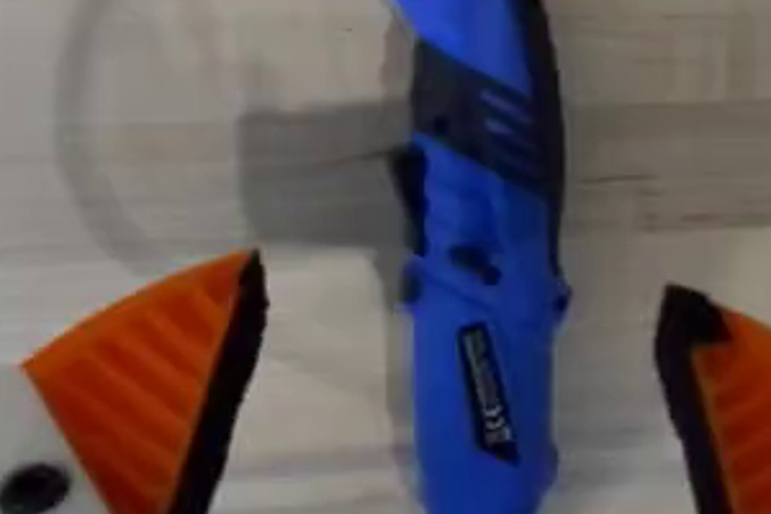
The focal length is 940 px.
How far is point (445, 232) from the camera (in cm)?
28.6
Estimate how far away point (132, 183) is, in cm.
30.6
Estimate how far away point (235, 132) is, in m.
0.305
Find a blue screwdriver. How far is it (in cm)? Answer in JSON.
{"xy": [481, 160], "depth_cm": 28.0}
